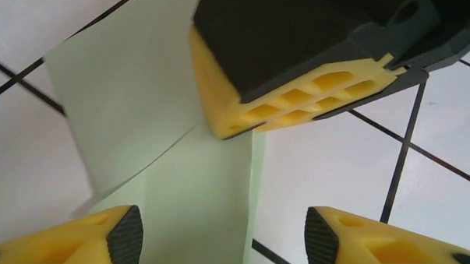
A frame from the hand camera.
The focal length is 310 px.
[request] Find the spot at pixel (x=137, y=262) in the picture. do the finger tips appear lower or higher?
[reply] higher
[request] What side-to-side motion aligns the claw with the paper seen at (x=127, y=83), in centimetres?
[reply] left 5.4 cm
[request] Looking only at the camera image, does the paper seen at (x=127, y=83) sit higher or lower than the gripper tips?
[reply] higher
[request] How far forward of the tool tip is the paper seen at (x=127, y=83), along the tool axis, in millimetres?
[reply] 93 mm
